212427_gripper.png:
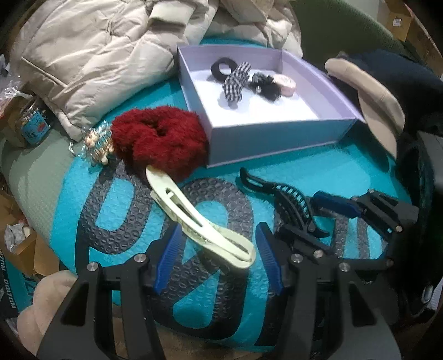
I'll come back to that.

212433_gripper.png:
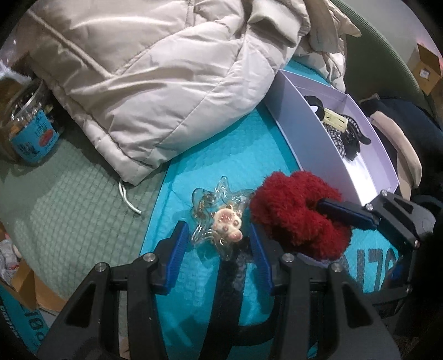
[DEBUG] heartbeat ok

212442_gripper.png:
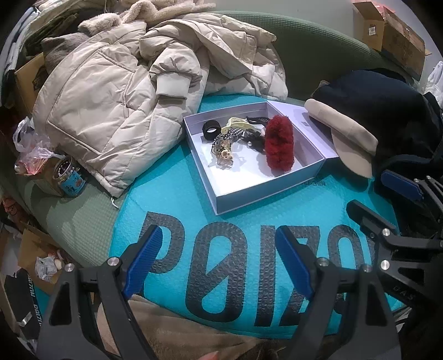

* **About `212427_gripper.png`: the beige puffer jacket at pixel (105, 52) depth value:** 16.9 cm.
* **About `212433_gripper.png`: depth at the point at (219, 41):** 12.7 cm.
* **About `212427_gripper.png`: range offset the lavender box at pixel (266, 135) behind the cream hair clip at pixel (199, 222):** 2.9 cm.
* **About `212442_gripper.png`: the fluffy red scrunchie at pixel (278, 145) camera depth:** 30.9 cm.
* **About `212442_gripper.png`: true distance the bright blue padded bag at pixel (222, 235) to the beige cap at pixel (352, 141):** 33.2 cm.
